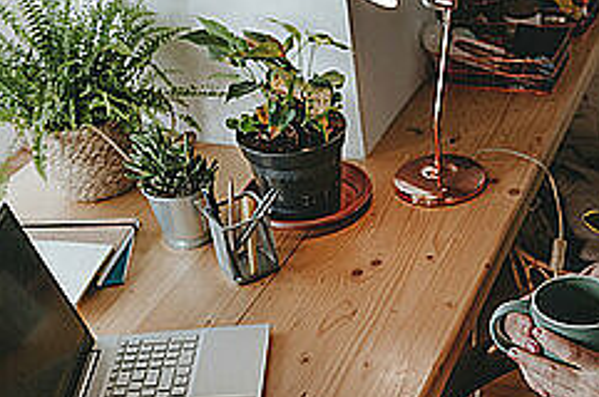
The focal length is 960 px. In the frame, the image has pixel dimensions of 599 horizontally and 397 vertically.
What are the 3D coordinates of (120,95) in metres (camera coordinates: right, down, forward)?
(-0.31, -0.18, 1.77)

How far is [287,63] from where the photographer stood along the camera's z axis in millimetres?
1617

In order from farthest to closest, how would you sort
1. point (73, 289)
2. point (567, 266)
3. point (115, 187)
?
1. point (567, 266)
2. point (115, 187)
3. point (73, 289)

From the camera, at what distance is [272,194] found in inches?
60.9

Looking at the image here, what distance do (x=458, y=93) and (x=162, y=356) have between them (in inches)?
38.8

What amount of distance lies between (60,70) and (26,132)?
0.43 ft

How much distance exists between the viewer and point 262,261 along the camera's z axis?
153 cm

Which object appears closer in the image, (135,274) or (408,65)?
(135,274)

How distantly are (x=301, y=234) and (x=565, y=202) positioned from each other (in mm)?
1052

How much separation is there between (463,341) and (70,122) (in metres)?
0.78

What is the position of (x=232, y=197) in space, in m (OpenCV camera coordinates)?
(-0.11, 0.00, 1.67)

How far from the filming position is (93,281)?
155 cm

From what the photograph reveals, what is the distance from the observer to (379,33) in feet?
6.21

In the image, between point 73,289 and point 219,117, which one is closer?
point 73,289

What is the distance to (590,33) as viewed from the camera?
2256 millimetres

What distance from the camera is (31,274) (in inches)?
49.5

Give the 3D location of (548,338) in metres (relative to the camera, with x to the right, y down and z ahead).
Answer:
(0.28, 0.16, 1.05)

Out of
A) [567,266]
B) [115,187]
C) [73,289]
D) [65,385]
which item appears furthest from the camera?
[567,266]

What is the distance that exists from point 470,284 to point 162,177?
1.75 feet

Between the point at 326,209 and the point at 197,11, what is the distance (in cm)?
53

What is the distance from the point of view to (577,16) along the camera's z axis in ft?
7.18

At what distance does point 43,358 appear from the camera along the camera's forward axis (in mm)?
1239
